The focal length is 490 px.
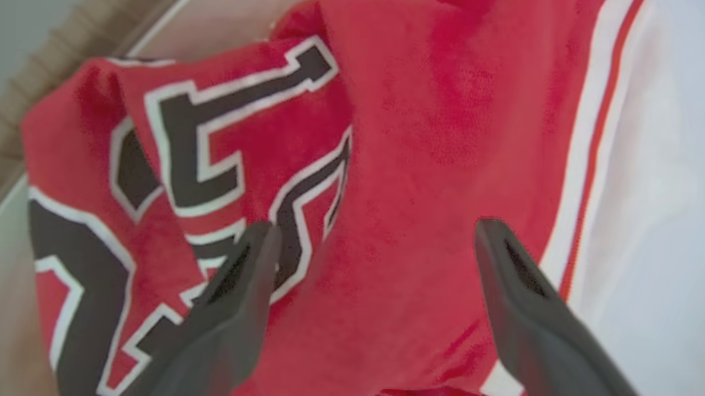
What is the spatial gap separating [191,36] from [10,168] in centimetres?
5.4

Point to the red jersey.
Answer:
[426,114]

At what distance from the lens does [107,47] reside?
0.375 ft

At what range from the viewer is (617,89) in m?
0.152

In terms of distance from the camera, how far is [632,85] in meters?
0.157

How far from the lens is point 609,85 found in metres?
0.150

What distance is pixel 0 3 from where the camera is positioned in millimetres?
193

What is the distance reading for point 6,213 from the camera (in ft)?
0.398

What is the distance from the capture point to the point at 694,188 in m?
0.166

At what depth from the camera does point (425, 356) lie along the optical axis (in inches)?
5.19

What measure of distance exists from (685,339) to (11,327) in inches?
8.55

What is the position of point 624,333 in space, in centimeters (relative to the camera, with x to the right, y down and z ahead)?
(9.7, 4.9, 16.9)

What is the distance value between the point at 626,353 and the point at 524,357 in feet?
0.392

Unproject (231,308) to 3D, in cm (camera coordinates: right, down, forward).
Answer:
(-2.0, 1.9, 8.2)
